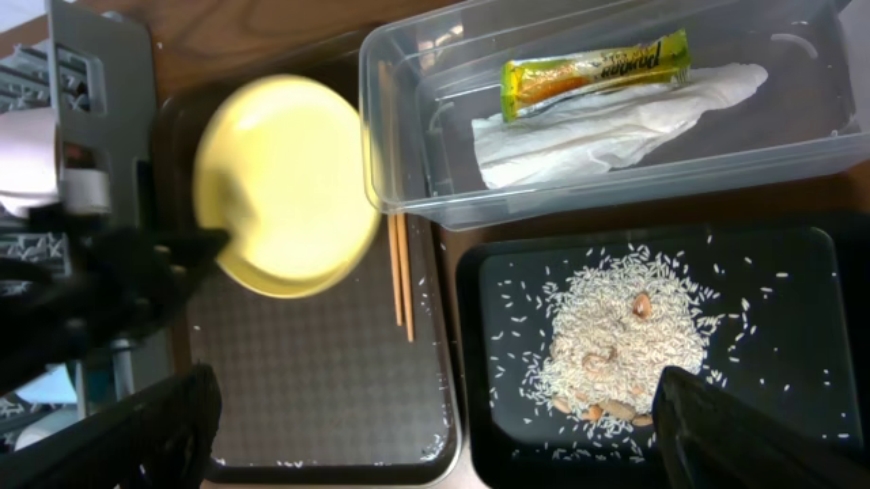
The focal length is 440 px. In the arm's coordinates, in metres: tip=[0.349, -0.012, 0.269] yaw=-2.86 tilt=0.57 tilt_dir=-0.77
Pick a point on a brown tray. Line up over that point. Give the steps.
Brown tray: pixel (340, 416)
Where the gripper would land: (535, 306)
Error right in the picture ≈ -0.176 m
Error up in the picture ≈ -0.107 m
Picture right, in the arm's axes = (cos(yaw), sin(yaw)) = (cos(-2.86), sin(-2.86)) = (-0.961, -0.278)
Picture up, in the arm's axes = (-sin(yaw), cos(yaw)) = (0.278, -0.961)
Move = error right × picture right + error up × picture up = -0.176 × (-0.961, -0.278) + (-0.107) × (0.278, -0.961) = (0.139, 0.152) m
Target = tip + move = (0.349, -0.012) + (0.139, 0.152) = (0.488, 0.140) m
Distance to move = √(0.139² + 0.152²) = 0.206 m
Lined up before the move (within 0.02 m)? 0.206 ≥ 0.02, so no
